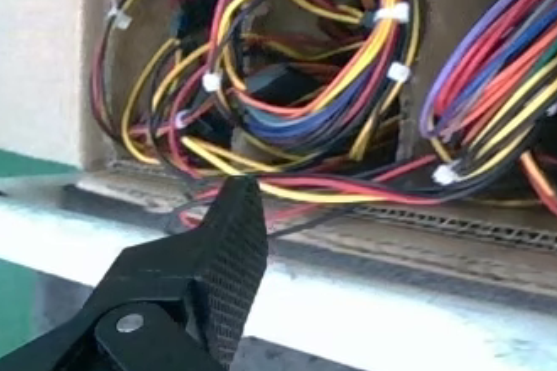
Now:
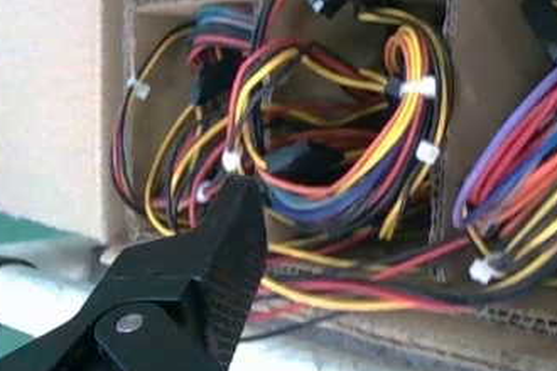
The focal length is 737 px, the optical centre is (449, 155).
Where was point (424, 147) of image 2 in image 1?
[395, 68]
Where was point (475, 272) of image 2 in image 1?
[438, 176]
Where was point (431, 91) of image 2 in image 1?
[403, 17]
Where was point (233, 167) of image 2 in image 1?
[213, 89]
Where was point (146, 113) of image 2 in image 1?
[126, 44]
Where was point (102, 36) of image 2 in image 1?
out of view
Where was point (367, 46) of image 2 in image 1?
out of view
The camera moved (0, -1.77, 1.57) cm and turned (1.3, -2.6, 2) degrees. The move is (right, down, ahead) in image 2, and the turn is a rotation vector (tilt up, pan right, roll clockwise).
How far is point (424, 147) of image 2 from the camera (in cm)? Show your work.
In image 1: (395, 68)
Lens distortion: small
Corrected for the turn = (395, 68) rotated by (-1.3, 2.6, -2) degrees = (426, 86)
Shift in y = 86 - 147 = -61 px
Pixels from centre = 86 - 155 = -69 px
Depth = (focal length * move down - pixels from centre * move ahead) / shift = (737 * (-1.77) - (-69) * 1.57) / (-61) = (-1304.49 - (-108.33)) / (-61) = -1196.16 / (-61) = 19.6 cm
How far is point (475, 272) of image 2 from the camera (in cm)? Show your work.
In image 1: (438, 176)
Lens distortion: small
Corrected for the turn = (438, 176) rotated by (-1.3, 2.6, -2) degrees = (472, 193)
Shift in y = 193 - 272 = -79 px
Pixels from centre = 193 - 155 = 38 px
Depth = (focal length * move down - pixels from centre * move ahead) / shift = (737 * (-1.77) - 38 * 1.57) / (-79) = (-1304.49 - 59.66) / (-79) = -1364.15 / (-79) = 17.3 cm
